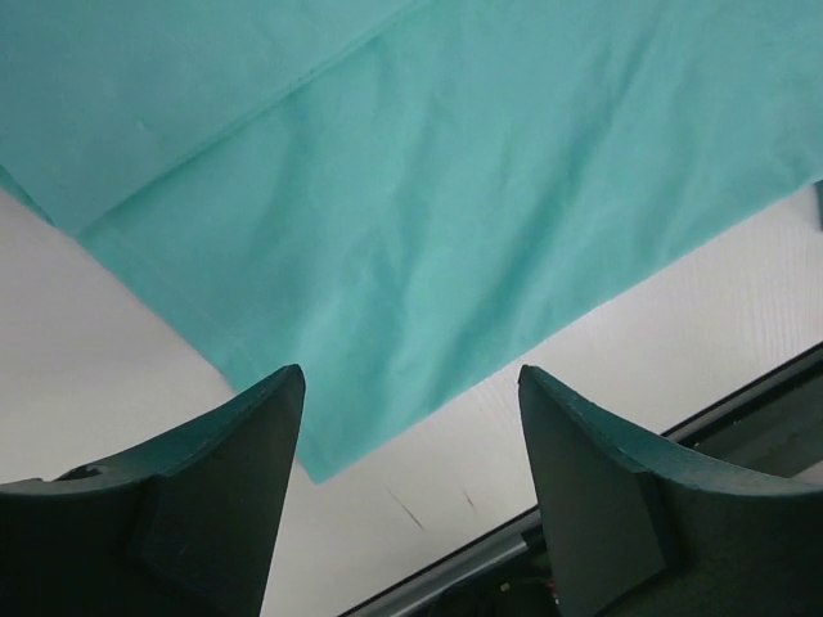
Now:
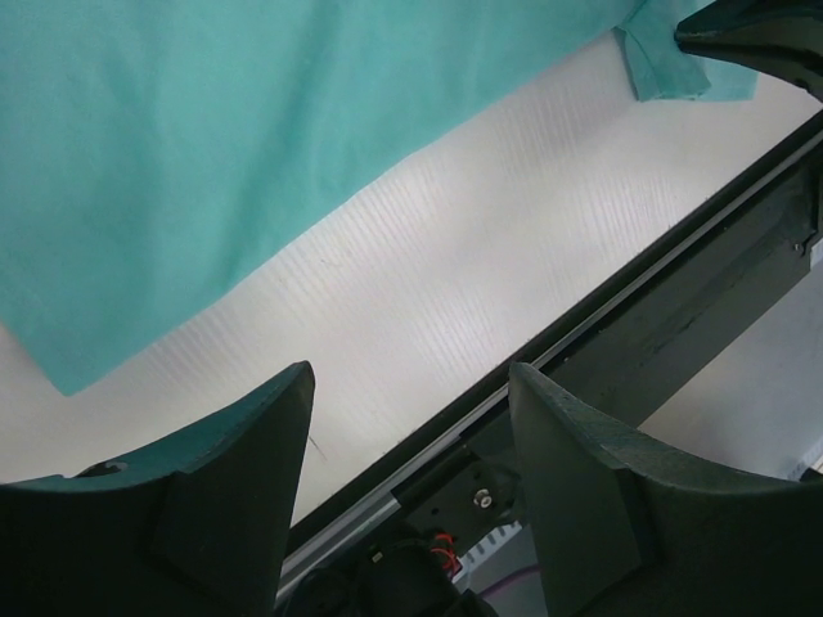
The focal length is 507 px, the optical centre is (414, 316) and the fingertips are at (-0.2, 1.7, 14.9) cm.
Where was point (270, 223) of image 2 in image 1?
[475, 364]
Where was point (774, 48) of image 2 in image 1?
out of view
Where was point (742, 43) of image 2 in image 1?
out of view
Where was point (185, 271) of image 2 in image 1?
[406, 399]
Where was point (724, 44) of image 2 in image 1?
out of view
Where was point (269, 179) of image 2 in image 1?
[481, 335]
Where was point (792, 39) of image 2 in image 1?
out of view
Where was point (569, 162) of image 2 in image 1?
[738, 290]
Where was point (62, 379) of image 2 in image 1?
[314, 471]
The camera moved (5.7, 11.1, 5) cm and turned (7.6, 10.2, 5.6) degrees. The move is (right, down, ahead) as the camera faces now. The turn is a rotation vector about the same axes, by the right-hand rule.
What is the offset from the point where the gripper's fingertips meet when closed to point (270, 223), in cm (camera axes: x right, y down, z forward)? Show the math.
In image 1: (475, 364)
Lens distortion: small
Without the rotation = (475, 364) rotated by (-7.6, -10.2, -5.6) degrees = (393, 431)
Shift in y = 431 - 223 = 208 px
Pixels from centre = 431 - 316 = 115 px
Depth = (focal length * move down - pixels from centre * move ahead) / shift = (507 * 11.1 - 115 * 5) / 208 = (5627.7 - 575) / 208 = 5052.7 / 208 = 24.3 cm
Right of the camera = (x - centre x) * depth / focal length = (270 - 414) * 24.3 / 507 = -6.9 cm
Down from the camera = (y - centre y) * depth / focal length = (223 - 316) * 24.3 / 507 = -4.5 cm
From the fingertips = (right, down, depth) - fingertips = (-6.9, -4.5, 24.3) - (-0.2, 1.7, 14.9) = (-6.7, -6.2, 9.4) cm
If I closed now, would that point be between the fingertips? no
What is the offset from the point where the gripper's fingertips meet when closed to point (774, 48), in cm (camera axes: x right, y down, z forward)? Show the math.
In image 1: out of view, so can't triangulate
Depth by eye: about 24.4 cm
Right of the camera: about 17.6 cm
Down from the camera: about -13.1 cm
From the fingertips = (right, down, depth) - fingertips = (17.6, -13.1, 24.4) - (-0.2, 1.7, 14.9) = (17.8, -14.8, 9.5) cm
If I closed now, would that point be between the fingertips? no
